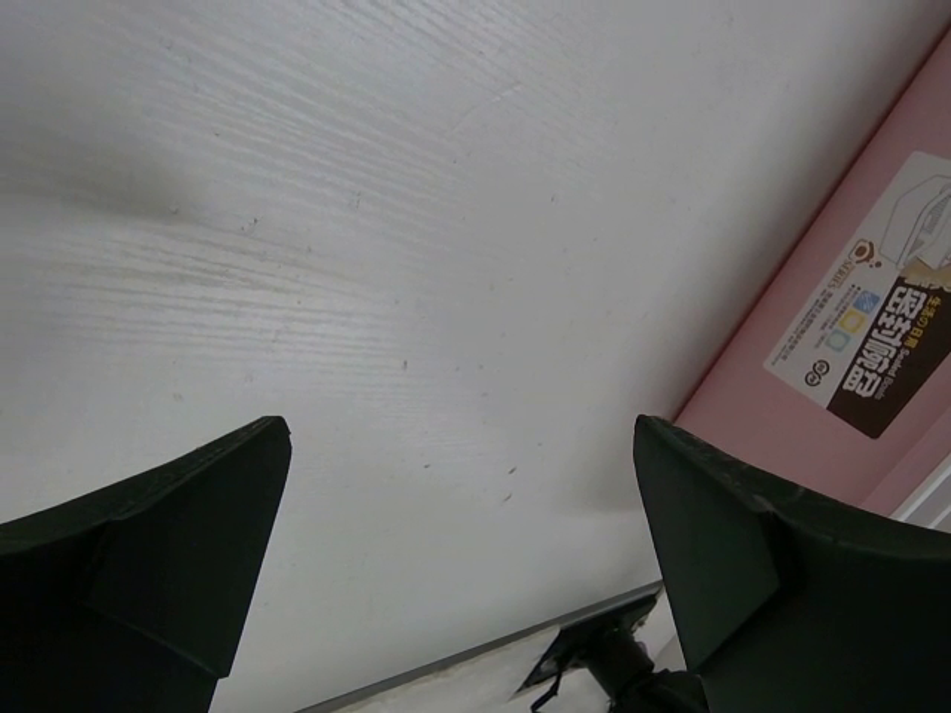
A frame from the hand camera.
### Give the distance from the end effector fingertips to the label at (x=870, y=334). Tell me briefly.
The label at (x=870, y=334) lies roughly 30.1 centimetres from the fingertips.

